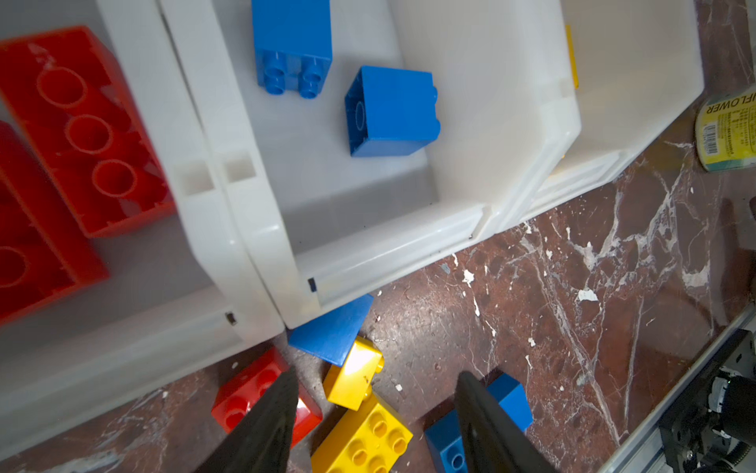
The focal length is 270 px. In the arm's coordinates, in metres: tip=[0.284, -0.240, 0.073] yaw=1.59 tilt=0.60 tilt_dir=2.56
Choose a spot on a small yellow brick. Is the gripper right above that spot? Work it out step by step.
Small yellow brick: at (347, 388)
Where the gripper would land: (340, 340)
Gap right in the picture ~ 0.005 m
Gap up in the picture ~ -0.025 m
Picture right, in the arm's axes = (cos(yaw), sin(yaw)) = (cos(1.59), sin(1.59)) = (-0.019, 1.000)
Picture up, in the arm's axes = (-sin(yaw), cos(yaw)) = (-1.000, -0.019)
Move = gap right * picture right + gap up * picture up = 0.005 * (-0.019, 1.000) + (-0.025) * (-1.000, -0.019) = (0.025, 0.005) m
Goal = tip + move = (0.284, -0.240) + (0.025, 0.005) = (0.309, -0.235) m
Distance to move = sqrt(0.025**2 + 0.005**2) = 0.025 m
Lined up (within 0.02 m)? 0.025 >= 0.02, so no
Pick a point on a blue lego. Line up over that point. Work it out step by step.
Blue lego: at (392, 123)
Where the gripper would land: (340, 340)
Gap right in the picture ~ 0.020 m
Gap up in the picture ~ 0.101 m
Picture right, in the arm's axes = (cos(yaw), sin(yaw)) = (cos(1.59), sin(1.59)) = (-0.019, 1.000)
Picture up, in the arm's axes = (-sin(yaw), cos(yaw)) = (-1.000, -0.019)
Move = gap right * picture right + gap up * picture up = 0.020 * (-0.019, 1.000) + 0.101 * (-1.000, -0.019) = (-0.101, 0.018) m
Goal = tip + move = (0.284, -0.240) + (-0.101, 0.018) = (0.183, -0.222) m
Distance to move = sqrt((-0.101)**2 + 0.018**2) = 0.103 m
Lined up to begin with (within 0.02 m)? 0.103 >= 0.02, so no
